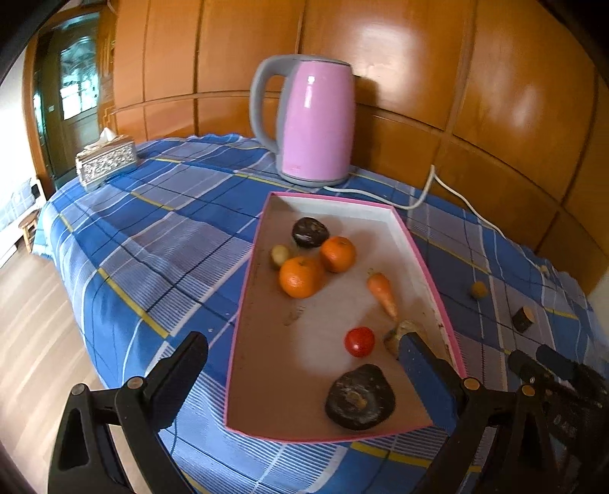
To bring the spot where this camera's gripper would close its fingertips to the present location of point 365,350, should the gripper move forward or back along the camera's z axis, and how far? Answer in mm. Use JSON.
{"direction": "forward", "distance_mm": 41}

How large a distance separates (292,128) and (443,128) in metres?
0.34

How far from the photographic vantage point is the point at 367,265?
26.7cm

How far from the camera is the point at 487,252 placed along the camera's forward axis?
34.4cm

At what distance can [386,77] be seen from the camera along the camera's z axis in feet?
1.19

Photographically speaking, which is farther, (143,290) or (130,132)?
(130,132)

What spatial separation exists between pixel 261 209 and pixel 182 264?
0.15m

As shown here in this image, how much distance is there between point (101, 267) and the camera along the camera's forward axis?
0.723 feet

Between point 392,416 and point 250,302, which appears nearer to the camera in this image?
point 392,416

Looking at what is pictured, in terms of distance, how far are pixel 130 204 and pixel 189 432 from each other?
0.39 m

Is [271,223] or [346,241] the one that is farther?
[271,223]

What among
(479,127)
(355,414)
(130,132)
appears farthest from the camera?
(130,132)

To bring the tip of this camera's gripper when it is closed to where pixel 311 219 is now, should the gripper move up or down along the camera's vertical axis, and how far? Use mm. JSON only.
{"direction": "up", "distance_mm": 89}

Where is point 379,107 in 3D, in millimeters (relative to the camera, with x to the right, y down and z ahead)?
(173, -354, 417)

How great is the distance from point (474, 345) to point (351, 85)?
425 mm

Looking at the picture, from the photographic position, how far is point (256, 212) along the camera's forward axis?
333 millimetres

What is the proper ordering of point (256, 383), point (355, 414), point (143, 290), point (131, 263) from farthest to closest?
point (131, 263) → point (143, 290) → point (256, 383) → point (355, 414)

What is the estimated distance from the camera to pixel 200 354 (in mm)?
94

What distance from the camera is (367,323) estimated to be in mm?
209

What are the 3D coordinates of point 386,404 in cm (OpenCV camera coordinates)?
(5.4, 9.1, 12.6)

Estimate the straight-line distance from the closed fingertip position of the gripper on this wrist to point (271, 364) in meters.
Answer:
0.07

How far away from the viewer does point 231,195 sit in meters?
0.36

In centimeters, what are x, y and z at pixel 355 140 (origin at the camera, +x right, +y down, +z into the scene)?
(12.7, -29.6, 49.2)

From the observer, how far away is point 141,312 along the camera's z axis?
0.19 meters

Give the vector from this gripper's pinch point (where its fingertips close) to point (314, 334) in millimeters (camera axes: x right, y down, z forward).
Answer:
(11, 26, 66)

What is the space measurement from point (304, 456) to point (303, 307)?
13.3 cm

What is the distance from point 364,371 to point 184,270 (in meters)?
0.20
